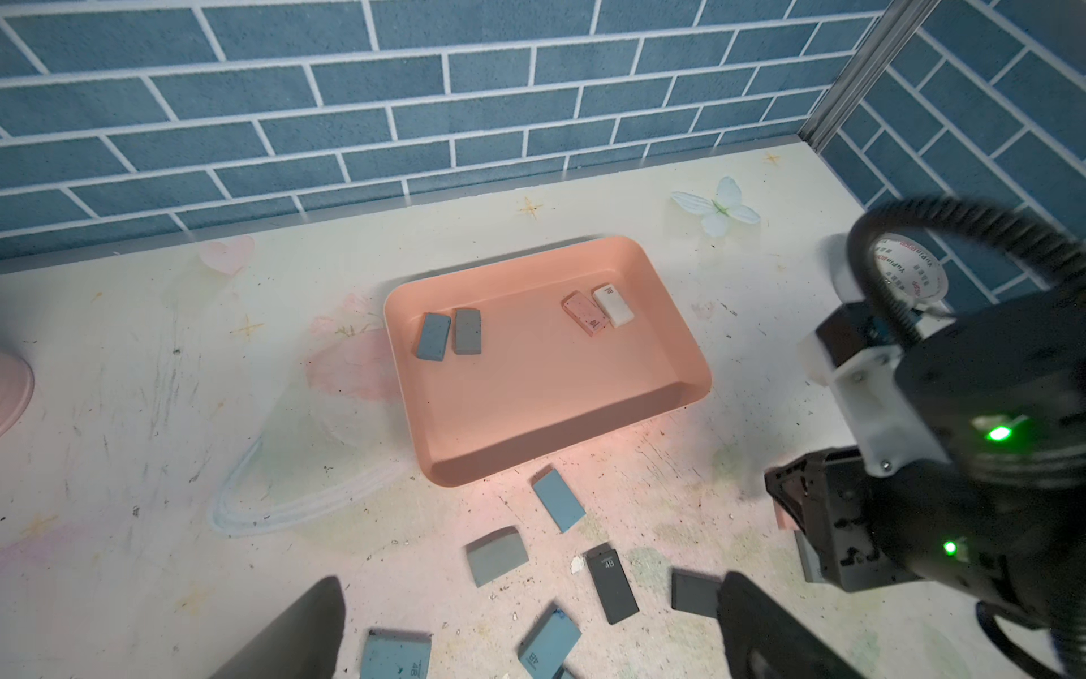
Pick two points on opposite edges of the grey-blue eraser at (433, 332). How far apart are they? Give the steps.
True size: about 4.6 cm
Edge pixels: (428, 359), (438, 314)
Size in pixels = sqrt((438 - 428)^2 + (359 - 314)^2) = 46 px
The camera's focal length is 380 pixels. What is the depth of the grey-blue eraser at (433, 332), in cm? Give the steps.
Depth = focal length * true size / size in pixels = 380 * 4.6 / 46 = 38.0 cm
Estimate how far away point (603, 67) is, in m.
0.433
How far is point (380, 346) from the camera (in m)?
0.373
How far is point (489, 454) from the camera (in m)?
0.339
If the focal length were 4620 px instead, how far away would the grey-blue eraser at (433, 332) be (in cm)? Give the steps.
Depth = focal length * true size / size in pixels = 4620 * 4.6 / 46 = 462.0 cm
